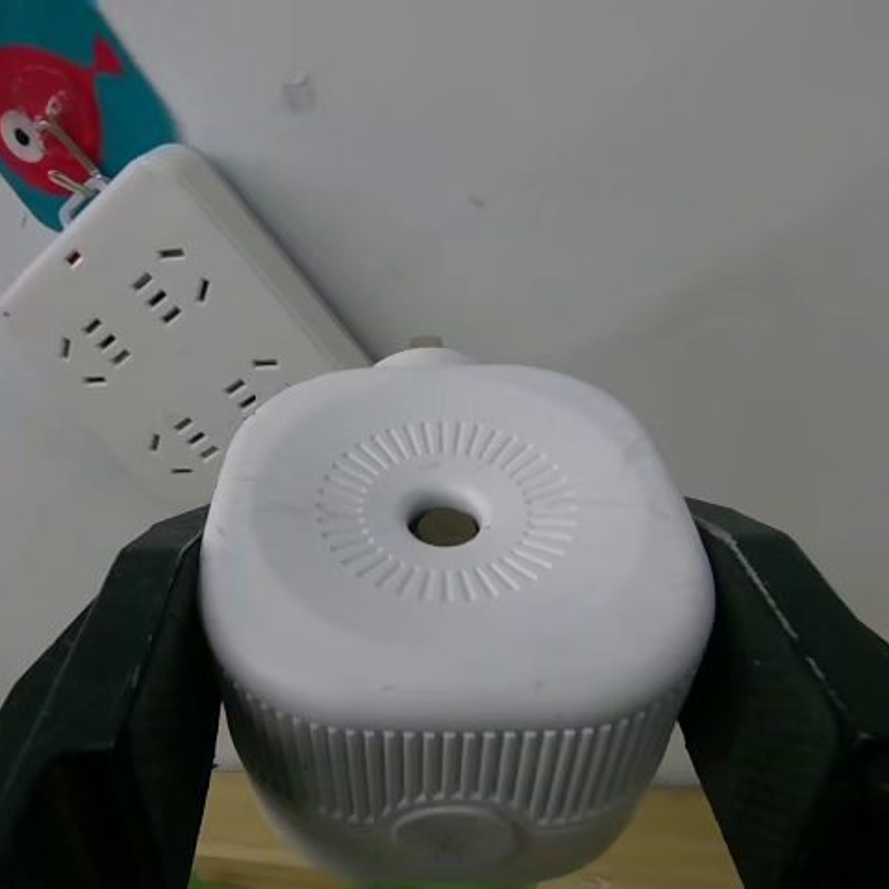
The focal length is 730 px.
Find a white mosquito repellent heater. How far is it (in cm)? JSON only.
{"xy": [458, 578], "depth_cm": 7.6}
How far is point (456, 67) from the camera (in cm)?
18.7
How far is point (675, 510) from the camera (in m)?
0.08
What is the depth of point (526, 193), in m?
0.20
